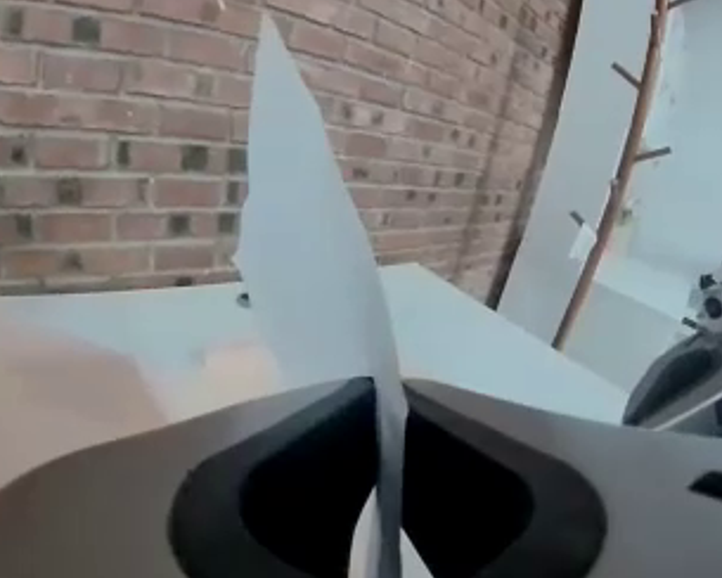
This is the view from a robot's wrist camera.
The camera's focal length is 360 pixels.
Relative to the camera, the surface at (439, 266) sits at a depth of 110.1 centimeters.
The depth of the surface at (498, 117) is 94.5 centimeters.
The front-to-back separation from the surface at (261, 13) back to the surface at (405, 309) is 26.9 centimeters.
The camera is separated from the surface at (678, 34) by 100.6 centimeters.
